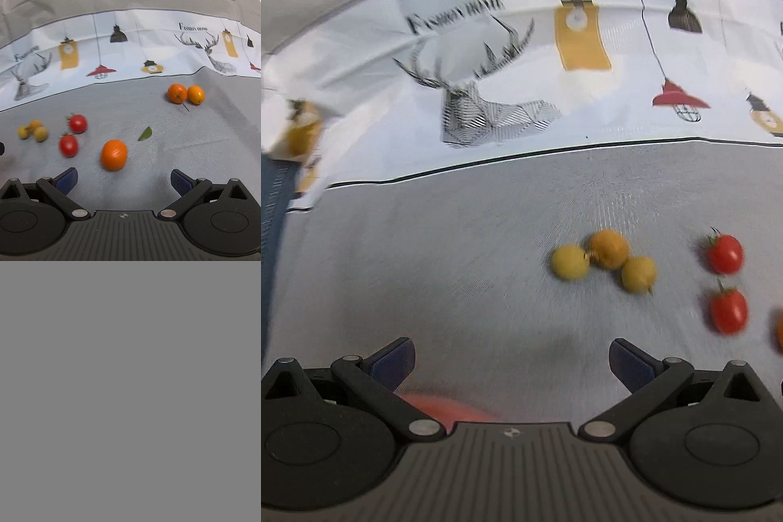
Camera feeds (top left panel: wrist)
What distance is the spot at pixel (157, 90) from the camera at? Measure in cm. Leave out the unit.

31.1

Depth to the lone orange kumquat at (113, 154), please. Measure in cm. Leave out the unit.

17.9

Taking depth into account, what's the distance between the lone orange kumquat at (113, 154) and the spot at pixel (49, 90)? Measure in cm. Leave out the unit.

29.7

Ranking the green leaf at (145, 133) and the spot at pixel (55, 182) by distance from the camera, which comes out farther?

green leaf at (145, 133)

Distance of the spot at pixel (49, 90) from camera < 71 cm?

yes

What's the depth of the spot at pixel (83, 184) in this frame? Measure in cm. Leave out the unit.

18.0

